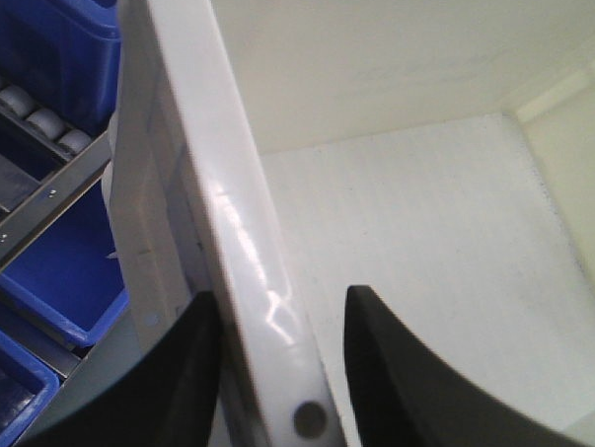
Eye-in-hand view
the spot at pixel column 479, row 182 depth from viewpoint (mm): 386
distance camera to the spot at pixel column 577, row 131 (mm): 394
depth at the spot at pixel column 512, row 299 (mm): 371
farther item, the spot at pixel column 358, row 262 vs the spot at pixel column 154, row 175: spot at pixel column 358, row 262
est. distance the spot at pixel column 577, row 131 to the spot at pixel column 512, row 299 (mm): 146
